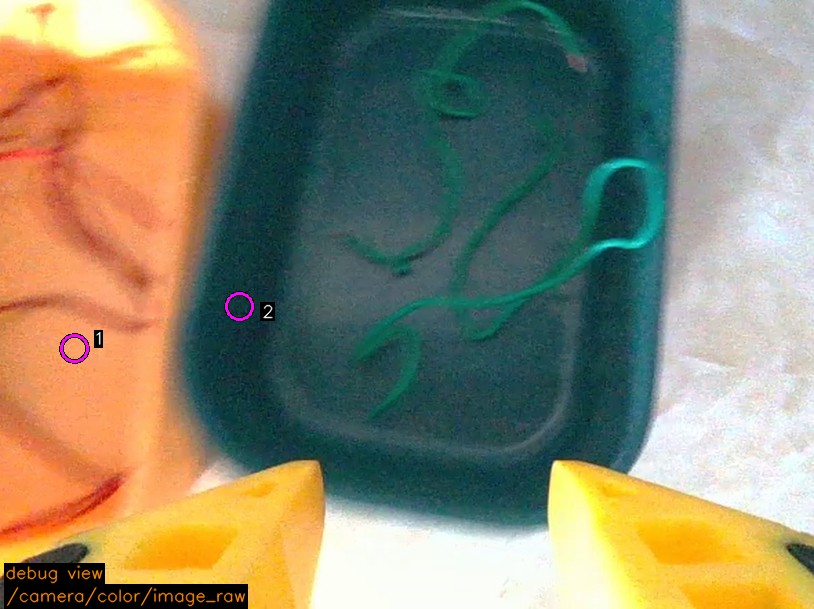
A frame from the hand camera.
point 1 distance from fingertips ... 0.232 m
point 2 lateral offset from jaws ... Left by 0.074 m
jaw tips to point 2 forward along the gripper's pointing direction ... 0.114 m
